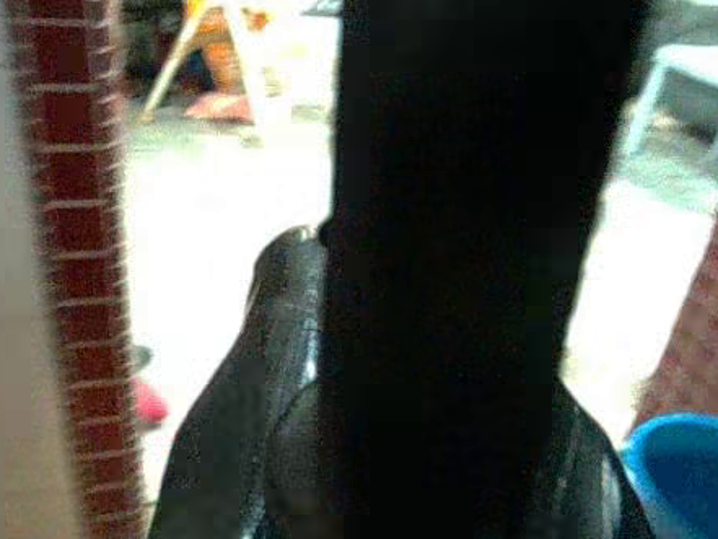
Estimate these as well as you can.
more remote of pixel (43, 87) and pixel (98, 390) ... Pixel (98, 390)
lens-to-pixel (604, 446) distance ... 67 mm
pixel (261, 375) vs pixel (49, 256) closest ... Pixel (261, 375)
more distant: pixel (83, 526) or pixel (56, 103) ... Pixel (83, 526)
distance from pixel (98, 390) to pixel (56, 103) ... 296 mm
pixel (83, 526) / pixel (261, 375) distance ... 800 mm
